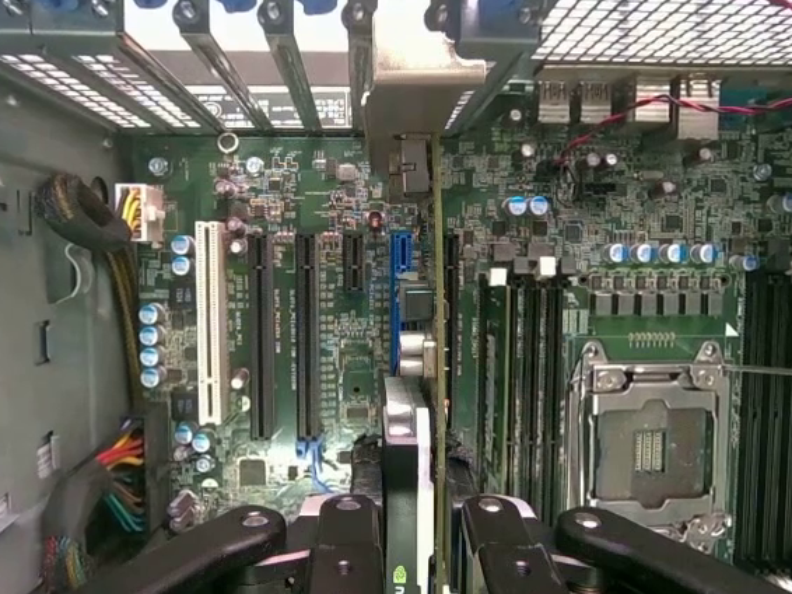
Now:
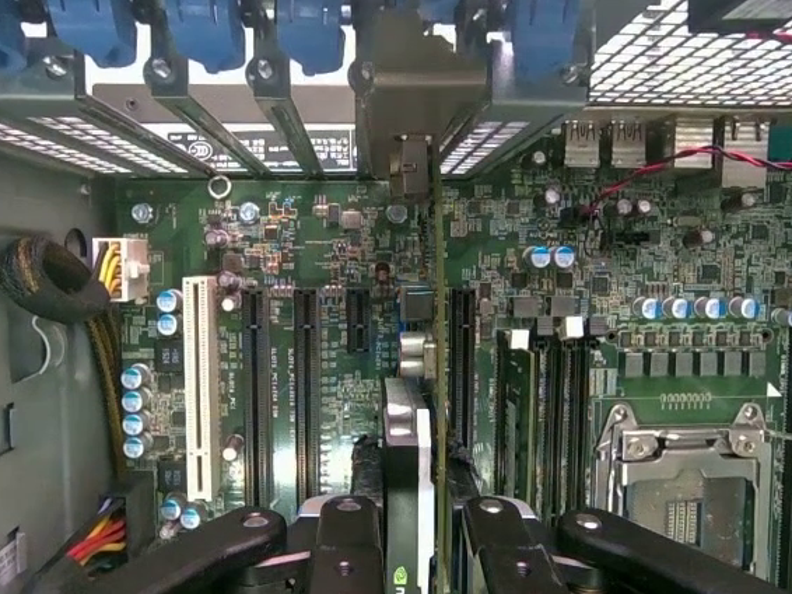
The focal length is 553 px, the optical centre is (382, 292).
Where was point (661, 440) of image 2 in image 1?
[628, 374]
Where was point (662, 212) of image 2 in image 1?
[629, 167]
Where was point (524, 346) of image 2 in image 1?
[502, 283]
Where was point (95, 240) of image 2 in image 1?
[118, 185]
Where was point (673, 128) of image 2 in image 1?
[634, 86]
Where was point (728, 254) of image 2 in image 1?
[689, 205]
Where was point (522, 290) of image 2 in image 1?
[502, 237]
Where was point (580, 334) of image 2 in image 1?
[552, 273]
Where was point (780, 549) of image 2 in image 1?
[737, 475]
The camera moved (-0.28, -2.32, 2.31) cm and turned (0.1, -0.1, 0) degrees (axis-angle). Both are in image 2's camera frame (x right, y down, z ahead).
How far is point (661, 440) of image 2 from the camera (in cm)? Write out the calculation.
Match in image 1: (628, 374)
Lens distortion: small
With the camera's turn undone = (628, 374) rotated by (-0.1, 0.1, 0) degrees = (629, 375)
Shift in y = 375 - 440 = -65 px
Pixels from centre = 375 - 292 = 83 px
Depth = (focal length · move down - pixels from centre · move ahead) / shift = (553 · (-2.32) - 83 · 2.31) / (-65) = (-1282.96 - 191.73) / (-65) = -1474.69 / (-65) = 22.7 cm
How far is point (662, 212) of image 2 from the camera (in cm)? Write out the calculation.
Match in image 1: (629, 167)
Lens distortion: small
With the camera's turn undone = (629, 167) rotated by (-0.1, 0.1, 0) degrees = (630, 168)
Shift in y = 168 - 212 = -44 px
Pixels from centre = 168 - 292 = -124 px
Depth = (focal length · move down - pixels from centre · move ahead) / shift = (553 · (-2.32) - (-124) · 2.31) / (-44) = (-1282.96 - (-286.44)) / (-44) = -996.52 / (-44) = 22.6 cm
